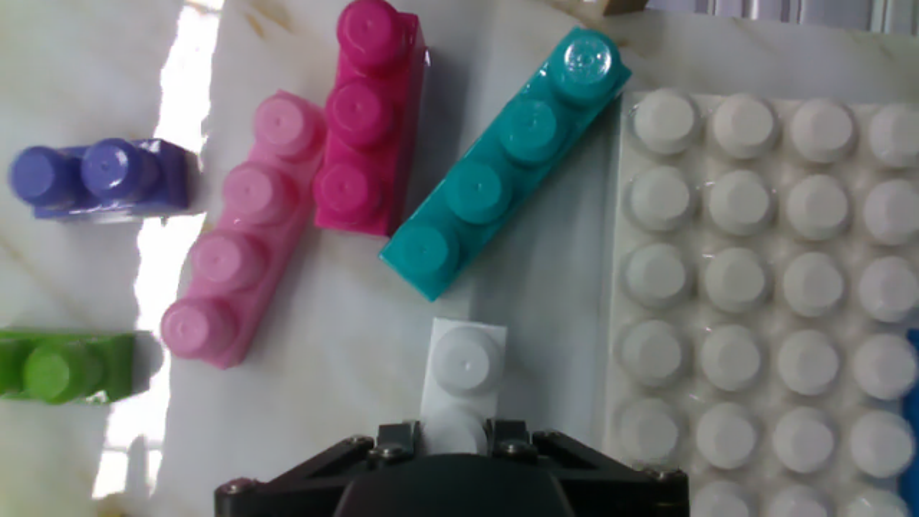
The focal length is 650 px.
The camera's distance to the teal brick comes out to 26 cm.
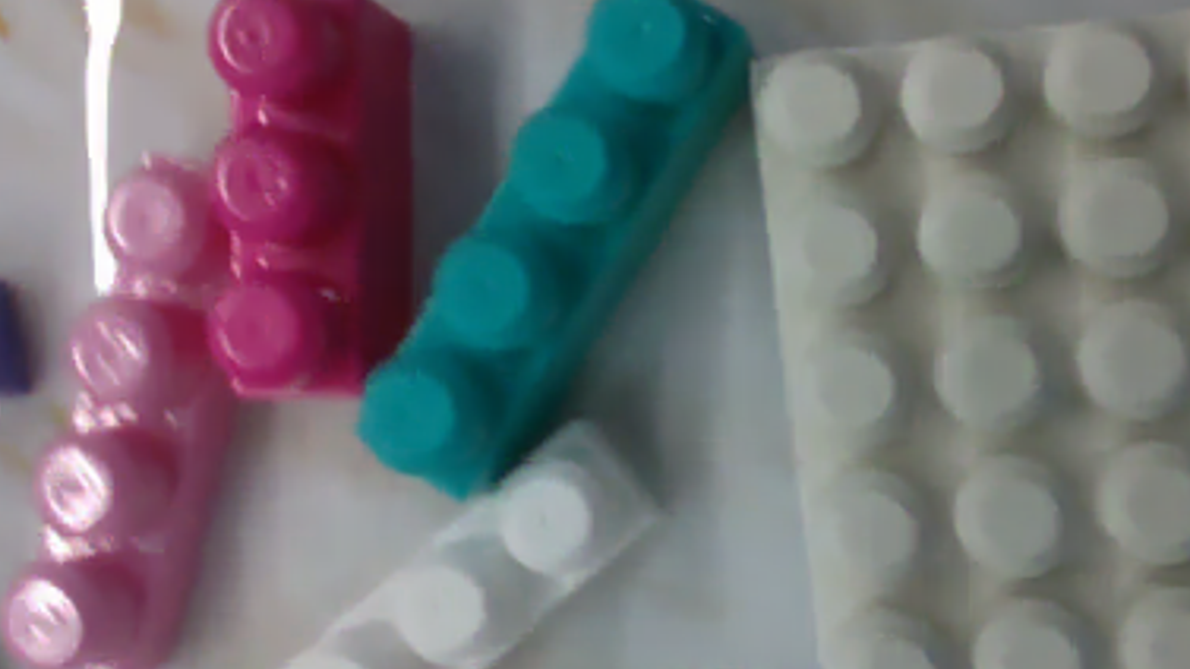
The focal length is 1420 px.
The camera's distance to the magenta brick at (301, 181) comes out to 31 cm.
